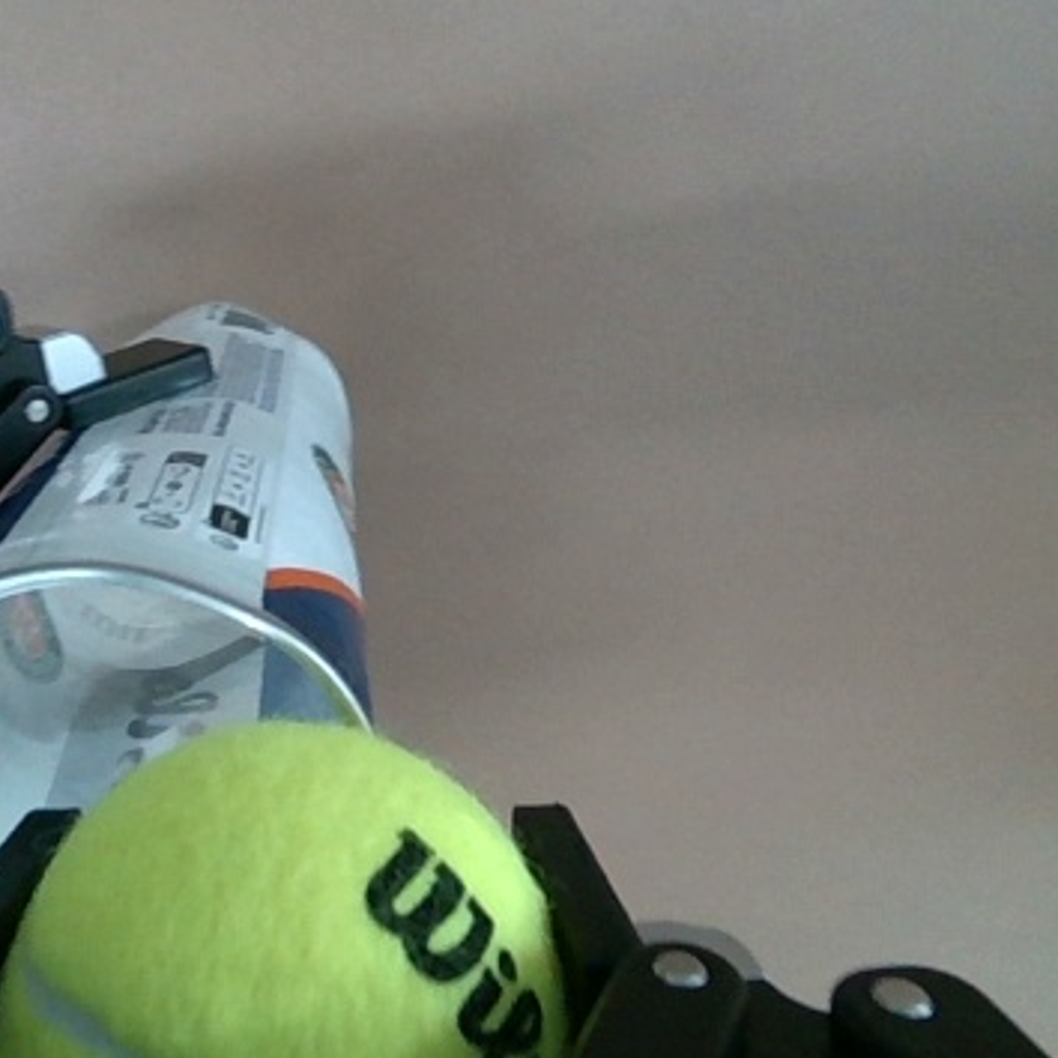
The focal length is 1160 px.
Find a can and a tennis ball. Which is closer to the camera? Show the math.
Can: at (118, 635), depth ≈ 22.3 cm
Tennis ball: at (285, 939), depth ≈ 10.5 cm
Depths: 10.5 < 22.3
Answer: tennis ball
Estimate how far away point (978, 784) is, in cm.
44.5
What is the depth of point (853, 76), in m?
0.359
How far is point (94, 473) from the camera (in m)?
0.213
